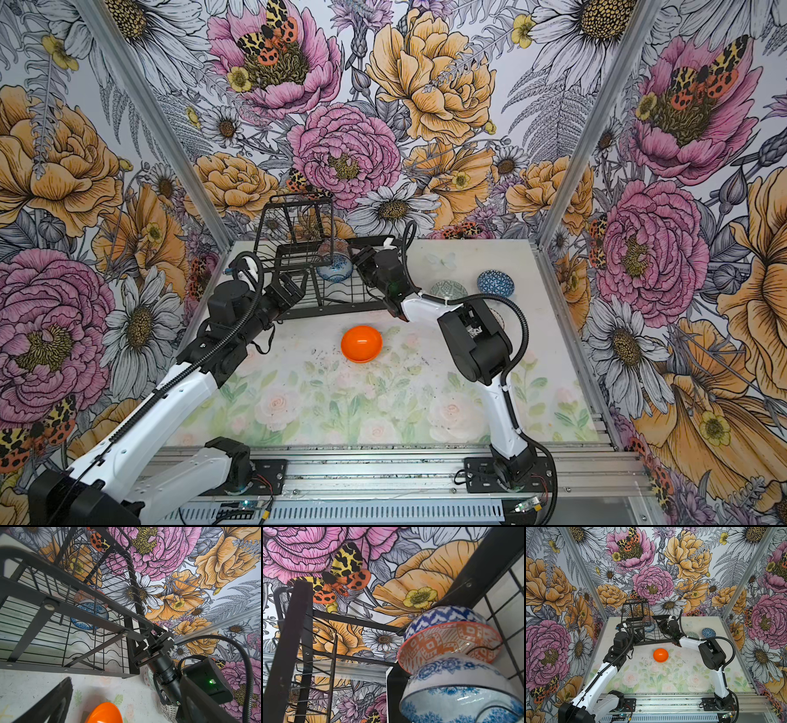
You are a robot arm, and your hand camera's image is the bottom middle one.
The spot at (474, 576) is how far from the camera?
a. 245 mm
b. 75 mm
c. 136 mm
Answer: a.
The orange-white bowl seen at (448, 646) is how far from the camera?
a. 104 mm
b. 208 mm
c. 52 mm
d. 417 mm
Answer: b.
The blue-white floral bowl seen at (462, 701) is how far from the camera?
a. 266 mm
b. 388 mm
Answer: a.
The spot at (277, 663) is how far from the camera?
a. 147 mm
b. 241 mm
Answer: a.
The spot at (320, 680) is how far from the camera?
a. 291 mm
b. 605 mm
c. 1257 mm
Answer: b.
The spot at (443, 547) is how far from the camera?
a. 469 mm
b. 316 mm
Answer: b.
